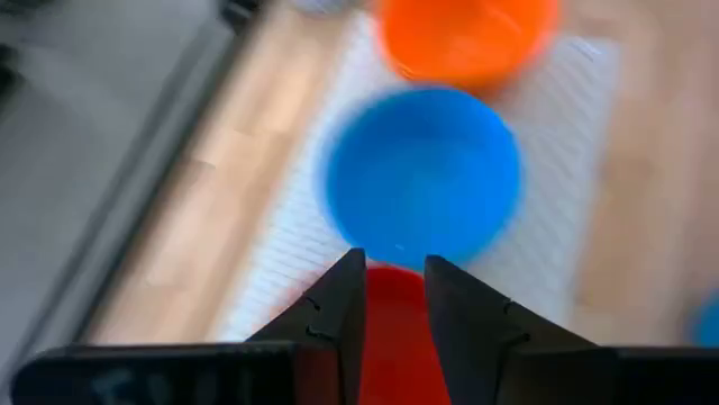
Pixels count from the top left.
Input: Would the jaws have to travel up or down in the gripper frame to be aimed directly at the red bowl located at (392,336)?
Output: Down
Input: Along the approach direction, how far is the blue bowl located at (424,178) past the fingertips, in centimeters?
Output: 15.9 centimeters
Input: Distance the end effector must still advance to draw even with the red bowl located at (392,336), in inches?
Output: 3.2 inches
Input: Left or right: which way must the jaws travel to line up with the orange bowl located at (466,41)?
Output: Right
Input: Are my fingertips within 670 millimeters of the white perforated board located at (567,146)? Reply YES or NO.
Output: YES
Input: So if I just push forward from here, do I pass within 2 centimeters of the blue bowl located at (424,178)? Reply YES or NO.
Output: NO
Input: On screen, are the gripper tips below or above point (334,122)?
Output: Below
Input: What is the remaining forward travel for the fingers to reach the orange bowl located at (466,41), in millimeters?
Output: 225 millimeters
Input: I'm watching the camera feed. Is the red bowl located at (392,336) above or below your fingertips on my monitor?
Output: Below
